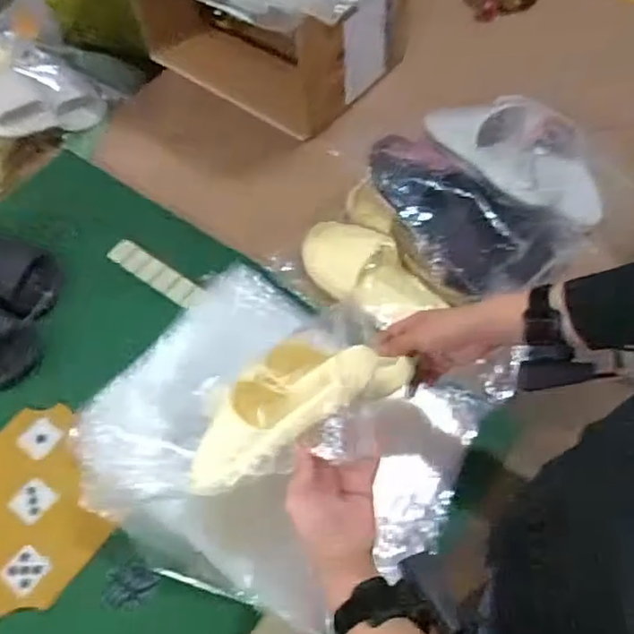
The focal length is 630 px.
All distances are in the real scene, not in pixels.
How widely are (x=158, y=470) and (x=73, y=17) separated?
1.00m

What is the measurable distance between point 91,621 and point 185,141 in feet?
2.34

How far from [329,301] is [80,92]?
595 mm

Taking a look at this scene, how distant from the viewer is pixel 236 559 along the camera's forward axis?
656mm

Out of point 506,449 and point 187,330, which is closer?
point 506,449

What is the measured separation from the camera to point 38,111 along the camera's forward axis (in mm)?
1020

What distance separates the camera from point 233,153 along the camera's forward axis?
3.411 feet

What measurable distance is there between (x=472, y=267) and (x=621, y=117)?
1.06 metres

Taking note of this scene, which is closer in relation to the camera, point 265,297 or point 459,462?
point 459,462

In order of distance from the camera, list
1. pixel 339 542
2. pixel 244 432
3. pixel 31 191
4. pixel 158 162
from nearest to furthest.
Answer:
pixel 339 542, pixel 244 432, pixel 31 191, pixel 158 162

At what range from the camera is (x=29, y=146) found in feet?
3.36

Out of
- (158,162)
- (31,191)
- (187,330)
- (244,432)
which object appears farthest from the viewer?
(158,162)

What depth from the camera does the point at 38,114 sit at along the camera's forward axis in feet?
3.34

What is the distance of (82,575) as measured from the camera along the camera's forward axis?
705 mm

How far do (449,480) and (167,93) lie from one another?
2.563ft

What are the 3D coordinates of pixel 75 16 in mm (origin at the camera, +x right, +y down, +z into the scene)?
(-469, -584, 1226)

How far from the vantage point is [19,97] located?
101.2 centimetres

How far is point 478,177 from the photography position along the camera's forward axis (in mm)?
812

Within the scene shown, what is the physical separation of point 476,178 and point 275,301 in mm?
306

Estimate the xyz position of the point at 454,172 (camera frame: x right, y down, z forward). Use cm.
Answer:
(17.8, -18.7, 81.8)

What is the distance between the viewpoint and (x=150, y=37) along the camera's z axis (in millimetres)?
1220

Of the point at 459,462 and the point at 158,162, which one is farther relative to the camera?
the point at 158,162

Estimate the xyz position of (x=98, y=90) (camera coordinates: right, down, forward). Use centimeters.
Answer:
(-37.4, -38.8, 108.2)
